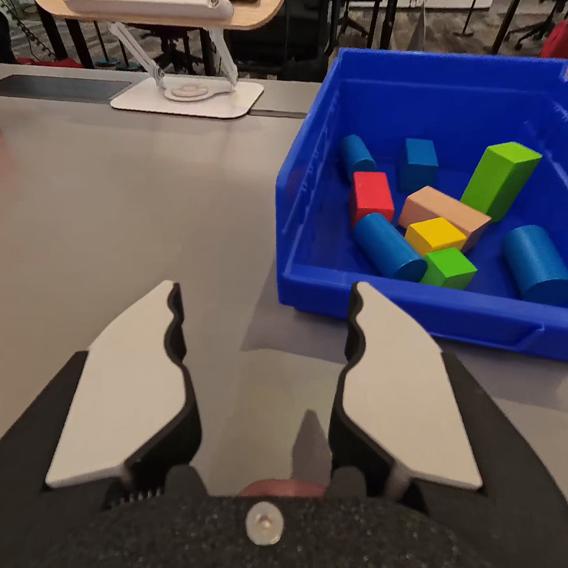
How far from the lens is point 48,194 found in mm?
330

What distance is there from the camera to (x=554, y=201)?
0.275m

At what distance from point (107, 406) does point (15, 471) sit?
0.019 metres

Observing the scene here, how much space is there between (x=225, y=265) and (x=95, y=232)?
0.134m

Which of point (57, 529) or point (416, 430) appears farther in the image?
point (416, 430)

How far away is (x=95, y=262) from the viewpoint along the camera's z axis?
0.855 feet

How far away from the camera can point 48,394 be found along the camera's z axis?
7.0 centimetres

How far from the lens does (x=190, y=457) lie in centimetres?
7.3

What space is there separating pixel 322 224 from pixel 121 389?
0.836 ft

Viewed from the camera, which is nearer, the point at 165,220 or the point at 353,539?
the point at 353,539

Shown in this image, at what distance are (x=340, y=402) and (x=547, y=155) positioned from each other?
0.345 meters

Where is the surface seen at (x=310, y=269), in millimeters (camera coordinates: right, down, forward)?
(14, -7, 189)

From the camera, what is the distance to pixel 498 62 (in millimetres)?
332

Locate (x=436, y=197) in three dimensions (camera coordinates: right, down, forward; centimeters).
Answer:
(12.8, -7.2, 28.2)

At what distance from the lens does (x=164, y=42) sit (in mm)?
2670

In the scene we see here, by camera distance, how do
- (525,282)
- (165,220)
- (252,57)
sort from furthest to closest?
(252,57) > (165,220) > (525,282)

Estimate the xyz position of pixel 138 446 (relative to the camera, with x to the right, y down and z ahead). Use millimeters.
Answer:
(-30, 34, 60)

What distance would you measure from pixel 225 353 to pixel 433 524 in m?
0.169

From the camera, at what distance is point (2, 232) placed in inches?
11.17

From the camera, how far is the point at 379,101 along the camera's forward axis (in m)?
0.369

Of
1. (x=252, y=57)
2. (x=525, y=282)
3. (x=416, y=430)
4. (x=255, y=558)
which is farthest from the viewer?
(x=252, y=57)

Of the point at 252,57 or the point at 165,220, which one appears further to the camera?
the point at 252,57

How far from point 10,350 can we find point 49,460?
0.648 feet
